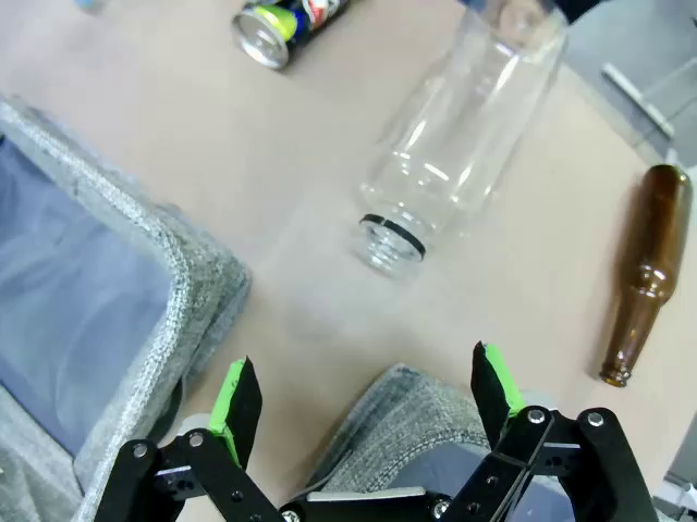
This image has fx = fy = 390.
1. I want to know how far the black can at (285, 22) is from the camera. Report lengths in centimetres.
22.0 cm.
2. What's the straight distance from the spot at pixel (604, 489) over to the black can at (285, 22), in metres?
0.280 m.
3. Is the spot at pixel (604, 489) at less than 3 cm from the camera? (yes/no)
No.
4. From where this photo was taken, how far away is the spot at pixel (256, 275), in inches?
9.8 in.
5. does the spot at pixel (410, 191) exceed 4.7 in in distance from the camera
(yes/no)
Yes.
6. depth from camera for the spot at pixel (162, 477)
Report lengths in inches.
3.5 in.
